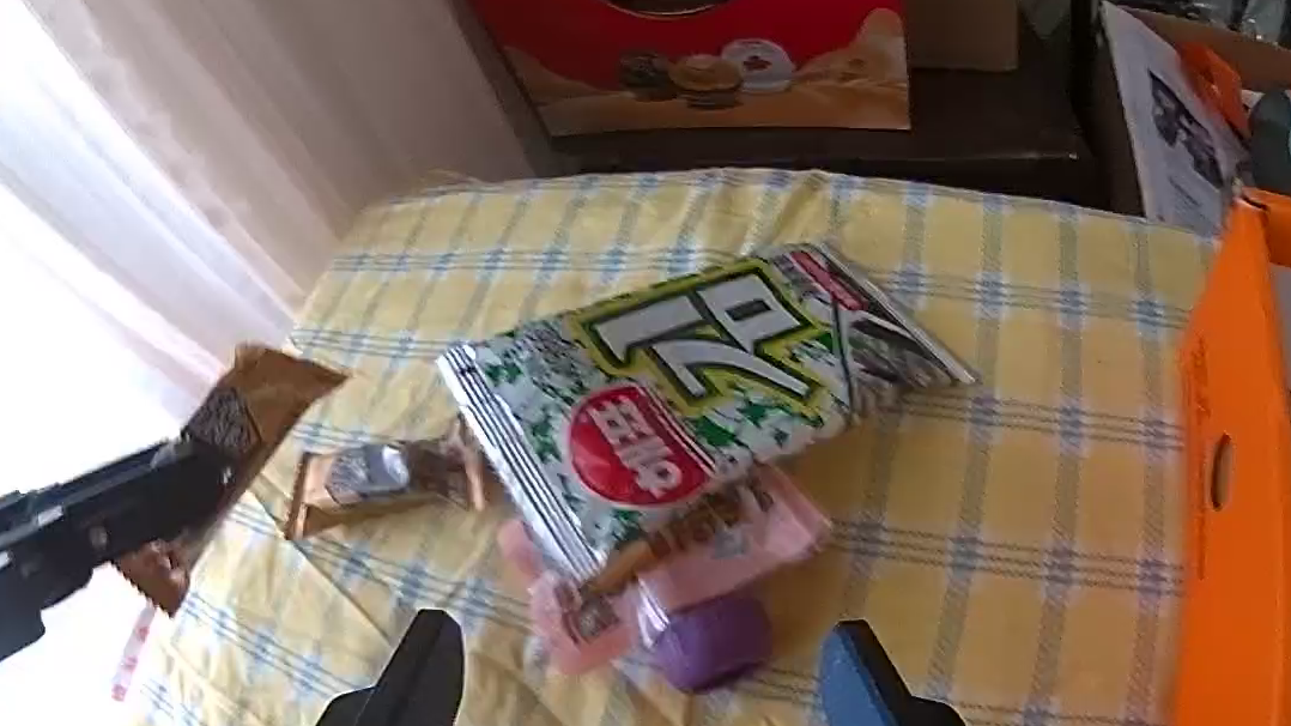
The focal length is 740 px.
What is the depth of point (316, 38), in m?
0.336
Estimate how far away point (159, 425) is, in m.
0.431
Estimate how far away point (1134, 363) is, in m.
0.201
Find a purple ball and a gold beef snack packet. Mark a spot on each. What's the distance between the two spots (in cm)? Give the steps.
Purple ball: at (714, 642), depth: about 17.8 cm
Gold beef snack packet: at (268, 388), depth: about 19.0 cm
Offset across the image: about 13.9 cm
Depth offset = 19.0 - 17.8 = 1.2 cm
Total distance = sqrt(offset across the image^2 + depth offset^2) = sqrt(13.9^2 + 1.2^2) = 14.0 cm
